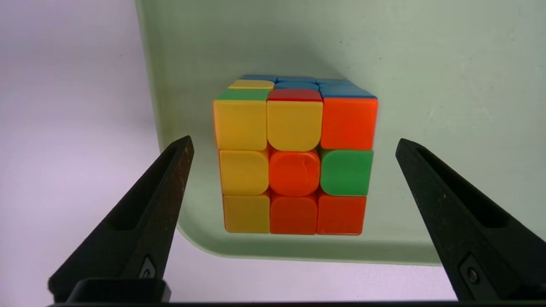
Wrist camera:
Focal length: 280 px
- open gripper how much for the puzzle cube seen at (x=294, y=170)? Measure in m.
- approx. 0.018 m
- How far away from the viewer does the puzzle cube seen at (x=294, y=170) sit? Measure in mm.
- approx. 101 mm
